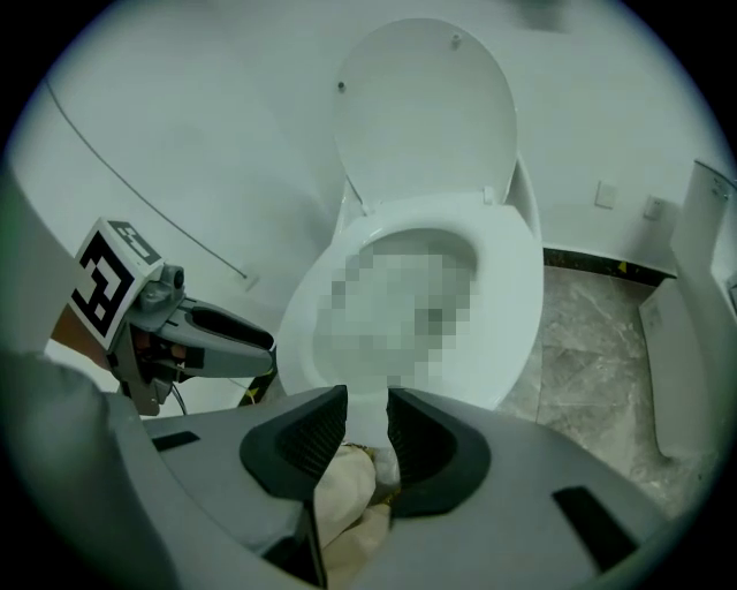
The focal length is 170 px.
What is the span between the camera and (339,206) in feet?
2.97

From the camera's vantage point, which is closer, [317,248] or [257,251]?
[257,251]

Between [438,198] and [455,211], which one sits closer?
[455,211]

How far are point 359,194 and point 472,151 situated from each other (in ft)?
0.88

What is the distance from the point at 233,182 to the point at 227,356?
0.81m

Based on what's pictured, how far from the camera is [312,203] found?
0.86 meters

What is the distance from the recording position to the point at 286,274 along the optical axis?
833 mm

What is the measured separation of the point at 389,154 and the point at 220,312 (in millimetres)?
421

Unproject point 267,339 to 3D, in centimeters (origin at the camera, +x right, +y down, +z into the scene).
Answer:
(-12.2, 5.3, 18.9)

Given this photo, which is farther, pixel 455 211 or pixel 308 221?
pixel 308 221

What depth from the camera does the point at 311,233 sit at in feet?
2.96

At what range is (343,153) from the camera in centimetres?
34.8

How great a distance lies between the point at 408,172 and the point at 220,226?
71.6cm

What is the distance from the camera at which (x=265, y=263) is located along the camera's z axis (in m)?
0.74

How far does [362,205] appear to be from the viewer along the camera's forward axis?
0.42 m

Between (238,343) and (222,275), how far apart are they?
0.69 metres

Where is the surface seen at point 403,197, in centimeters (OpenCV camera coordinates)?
(7.9, -22.4, 36.3)

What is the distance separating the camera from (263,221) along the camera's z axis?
68.3 centimetres

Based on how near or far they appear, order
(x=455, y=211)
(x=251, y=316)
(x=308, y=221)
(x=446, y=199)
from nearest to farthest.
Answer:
(x=455, y=211) < (x=446, y=199) < (x=251, y=316) < (x=308, y=221)

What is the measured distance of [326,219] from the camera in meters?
0.96

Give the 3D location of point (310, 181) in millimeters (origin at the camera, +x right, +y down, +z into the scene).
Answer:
(-318, -617, 814)

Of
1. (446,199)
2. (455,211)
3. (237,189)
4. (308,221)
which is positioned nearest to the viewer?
(455,211)

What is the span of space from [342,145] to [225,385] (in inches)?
36.87
